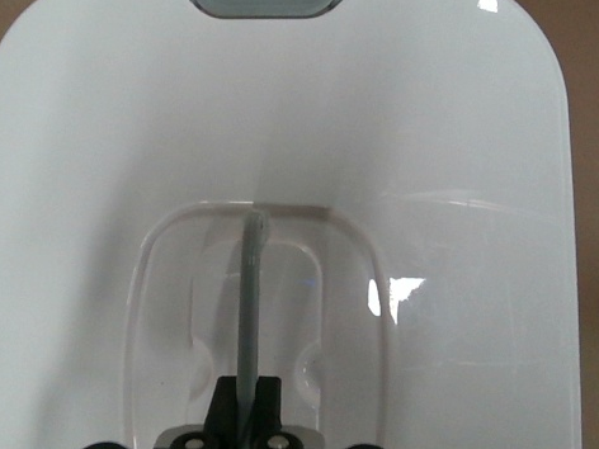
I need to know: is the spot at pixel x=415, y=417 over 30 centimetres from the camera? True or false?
false
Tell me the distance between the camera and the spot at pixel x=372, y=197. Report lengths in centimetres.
approx. 18.8 centimetres
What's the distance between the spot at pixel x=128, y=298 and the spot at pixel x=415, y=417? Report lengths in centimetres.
approx. 11.6 centimetres
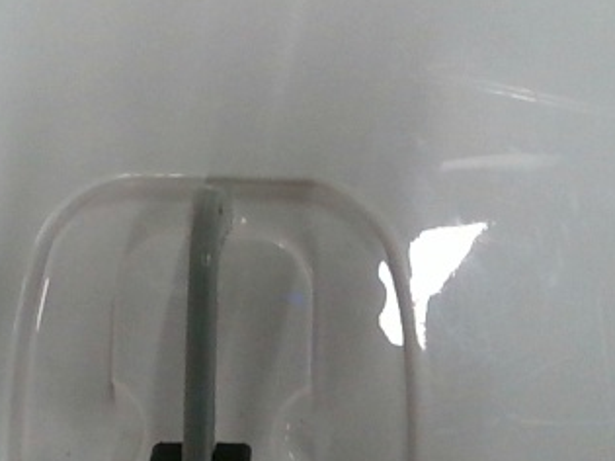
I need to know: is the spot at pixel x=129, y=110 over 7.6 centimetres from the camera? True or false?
true
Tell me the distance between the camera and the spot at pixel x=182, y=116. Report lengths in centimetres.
approx. 18.7 centimetres
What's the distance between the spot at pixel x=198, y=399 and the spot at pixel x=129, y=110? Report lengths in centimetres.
approx. 7.6 centimetres
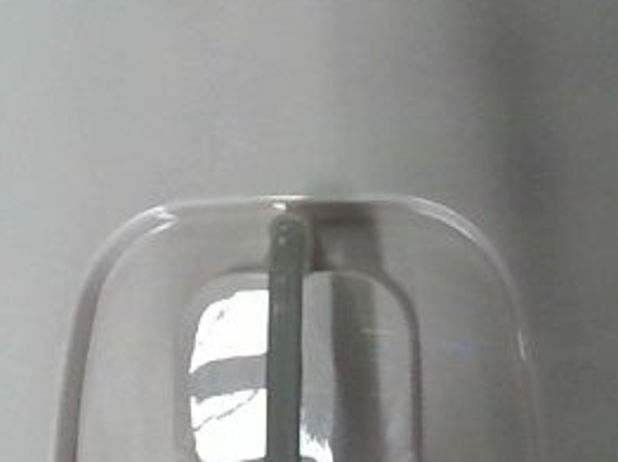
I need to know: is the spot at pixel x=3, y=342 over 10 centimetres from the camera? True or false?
true
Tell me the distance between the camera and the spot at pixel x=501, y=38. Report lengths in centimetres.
approx. 26.8 centimetres
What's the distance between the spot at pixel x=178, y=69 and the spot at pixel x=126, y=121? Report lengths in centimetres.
approx. 2.3 centimetres
